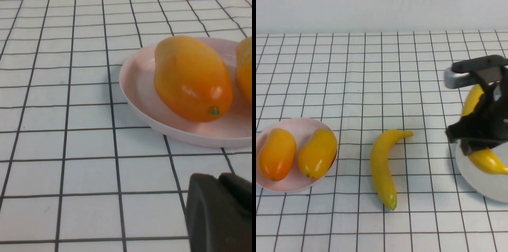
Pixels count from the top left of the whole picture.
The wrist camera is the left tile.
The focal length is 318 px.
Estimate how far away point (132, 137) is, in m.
0.312
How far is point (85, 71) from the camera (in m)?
0.405
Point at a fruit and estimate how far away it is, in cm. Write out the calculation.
Location: (192, 78)
Edge pixels: (153, 79), (230, 79)
Apparent size = 230 - 153 = 77 px
Real size ≈ 7.0 cm
Depth = focal length * real size / apparent size = 318 * 7.0 / 77 = 28.9 cm
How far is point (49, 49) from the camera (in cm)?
45.1
